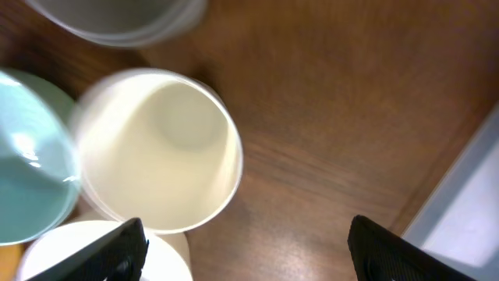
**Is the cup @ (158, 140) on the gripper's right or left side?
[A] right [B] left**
[B] left

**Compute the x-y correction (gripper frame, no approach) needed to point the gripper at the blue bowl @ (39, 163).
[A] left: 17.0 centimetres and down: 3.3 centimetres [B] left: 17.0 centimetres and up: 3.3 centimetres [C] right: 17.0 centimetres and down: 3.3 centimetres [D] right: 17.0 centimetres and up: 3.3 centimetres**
[A] left: 17.0 centimetres and down: 3.3 centimetres

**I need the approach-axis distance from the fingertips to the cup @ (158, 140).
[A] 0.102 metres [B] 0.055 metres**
[A] 0.102 metres

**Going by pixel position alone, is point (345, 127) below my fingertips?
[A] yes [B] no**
[B] no

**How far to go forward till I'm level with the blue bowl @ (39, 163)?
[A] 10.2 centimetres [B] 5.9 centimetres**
[A] 10.2 centimetres

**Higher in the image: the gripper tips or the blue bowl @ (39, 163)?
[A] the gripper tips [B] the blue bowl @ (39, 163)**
[B] the blue bowl @ (39, 163)

